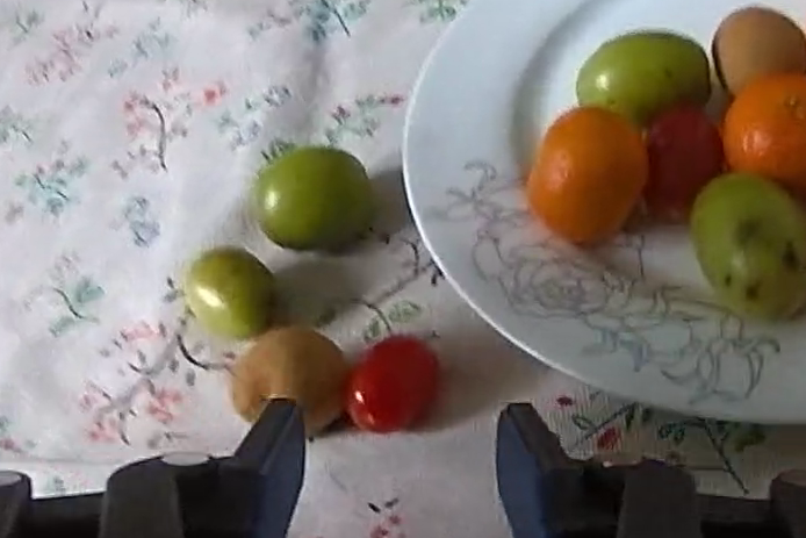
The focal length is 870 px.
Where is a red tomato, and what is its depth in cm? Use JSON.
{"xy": [391, 388], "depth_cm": 19.2}
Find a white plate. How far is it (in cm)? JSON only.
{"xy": [624, 315], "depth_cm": 18.9}
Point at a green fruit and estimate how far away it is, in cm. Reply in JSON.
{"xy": [753, 236], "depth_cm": 16.8}
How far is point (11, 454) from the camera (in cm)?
23.4
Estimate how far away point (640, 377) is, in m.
0.174
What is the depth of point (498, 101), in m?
0.251
